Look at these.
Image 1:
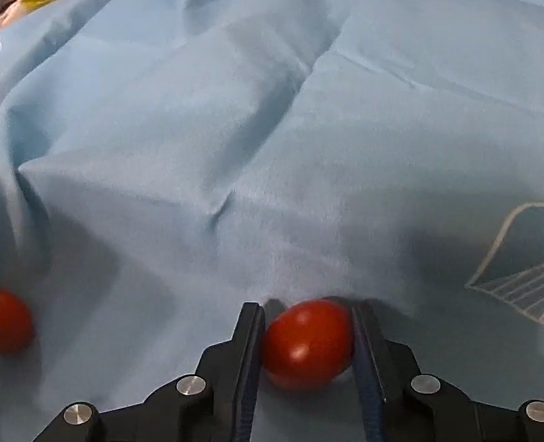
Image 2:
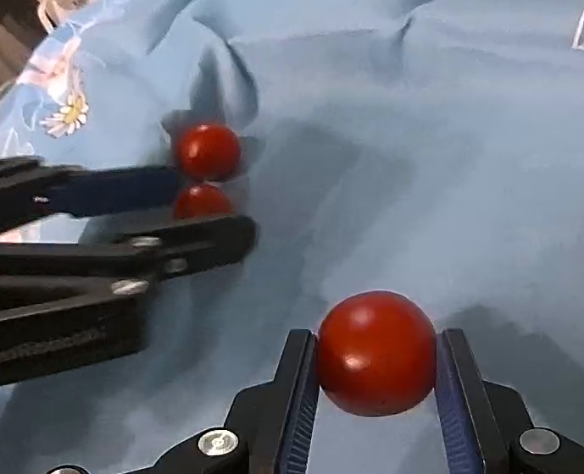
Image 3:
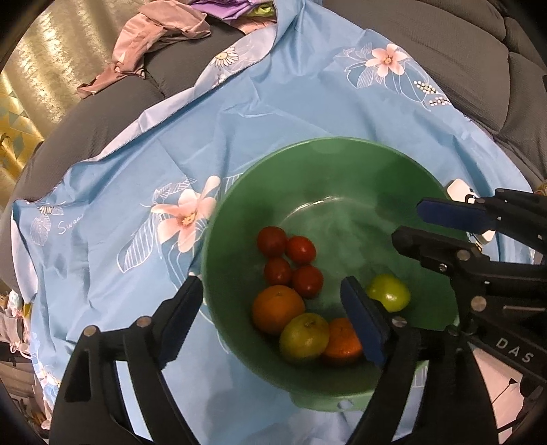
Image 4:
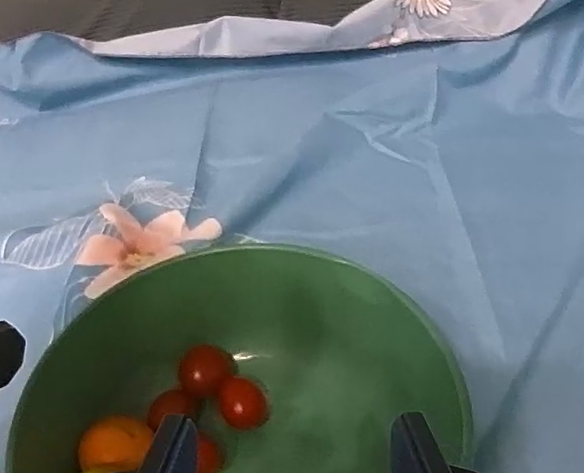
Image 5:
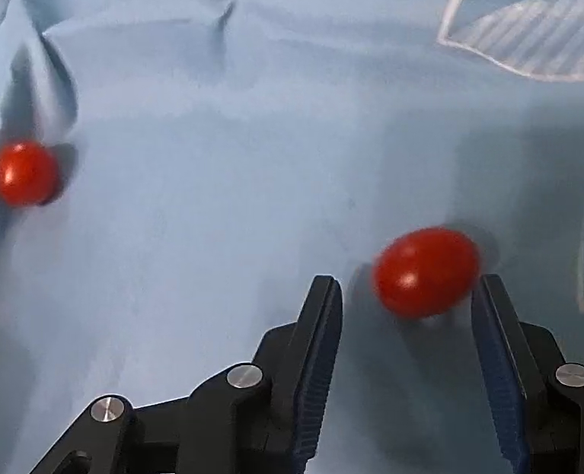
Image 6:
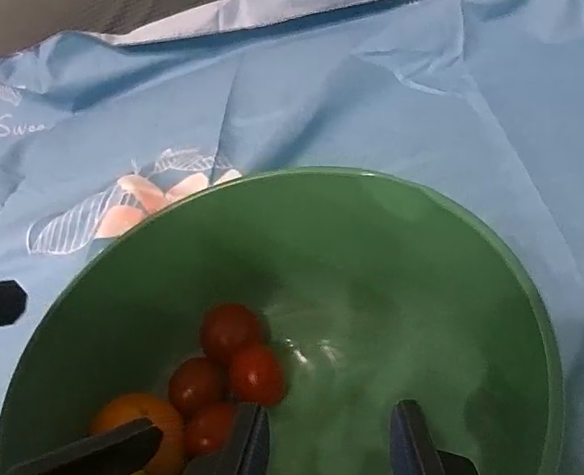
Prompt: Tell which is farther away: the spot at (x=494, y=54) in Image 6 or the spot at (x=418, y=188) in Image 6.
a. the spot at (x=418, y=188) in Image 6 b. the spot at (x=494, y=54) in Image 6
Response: b

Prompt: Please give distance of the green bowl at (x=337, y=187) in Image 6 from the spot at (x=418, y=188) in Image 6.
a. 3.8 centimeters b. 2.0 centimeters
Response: a

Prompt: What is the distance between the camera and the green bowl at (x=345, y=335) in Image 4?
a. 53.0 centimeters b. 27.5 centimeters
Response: b

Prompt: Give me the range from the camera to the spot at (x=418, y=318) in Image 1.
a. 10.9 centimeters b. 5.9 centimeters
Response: a

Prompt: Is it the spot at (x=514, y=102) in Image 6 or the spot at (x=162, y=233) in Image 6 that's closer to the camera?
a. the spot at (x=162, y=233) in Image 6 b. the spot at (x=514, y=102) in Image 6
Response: a

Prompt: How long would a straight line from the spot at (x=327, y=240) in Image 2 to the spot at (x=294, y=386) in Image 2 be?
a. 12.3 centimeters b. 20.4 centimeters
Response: a

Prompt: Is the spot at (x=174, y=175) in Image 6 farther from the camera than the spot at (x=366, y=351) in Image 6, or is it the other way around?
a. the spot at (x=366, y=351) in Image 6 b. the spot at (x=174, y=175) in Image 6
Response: b

